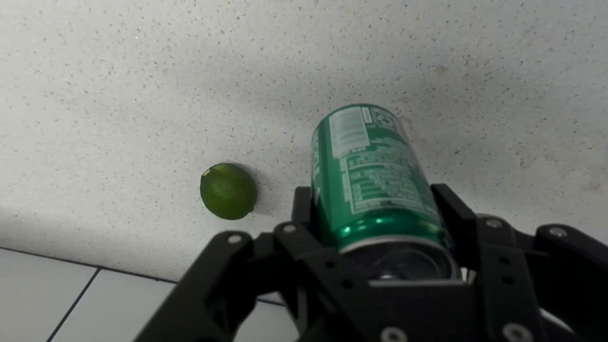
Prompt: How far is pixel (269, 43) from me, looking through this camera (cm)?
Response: 32.9

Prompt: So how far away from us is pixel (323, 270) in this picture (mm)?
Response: 90

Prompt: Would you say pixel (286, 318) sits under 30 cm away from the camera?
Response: No

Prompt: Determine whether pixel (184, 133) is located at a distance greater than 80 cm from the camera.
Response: No

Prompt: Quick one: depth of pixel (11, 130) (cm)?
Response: 39.1

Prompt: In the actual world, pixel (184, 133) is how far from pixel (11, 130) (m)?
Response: 0.197

